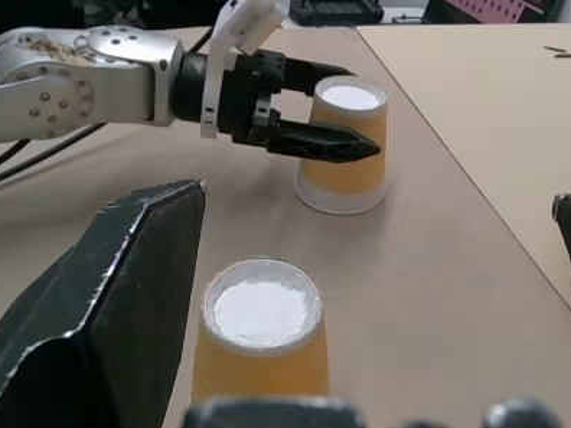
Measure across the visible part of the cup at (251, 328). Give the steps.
True span ≈ 4.9 cm
Endpoints: (199, 331), (323, 325)
Span in pixels = √((323 - 199)² + (331 - 325)²) = 124 px
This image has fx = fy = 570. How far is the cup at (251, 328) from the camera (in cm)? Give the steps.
Distance = focal length × true span / span in pixels = 570 × 4.9 / 124 = 22.5 cm
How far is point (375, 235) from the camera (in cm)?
41.3
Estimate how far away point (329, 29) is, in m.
0.742
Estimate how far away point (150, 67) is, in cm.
35.2
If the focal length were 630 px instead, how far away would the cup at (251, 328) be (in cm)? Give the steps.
Distance = focal length × true span / span in pixels = 630 × 4.9 / 124 = 24.9 cm
